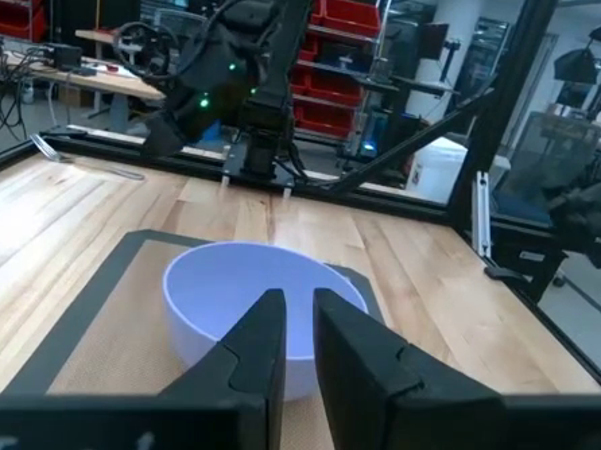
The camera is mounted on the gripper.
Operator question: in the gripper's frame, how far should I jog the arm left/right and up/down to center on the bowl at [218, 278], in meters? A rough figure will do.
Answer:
0.05 metres to the left, 0.10 metres down
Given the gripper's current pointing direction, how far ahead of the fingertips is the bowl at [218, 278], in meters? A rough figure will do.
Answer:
0.24 metres
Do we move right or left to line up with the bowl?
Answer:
Left
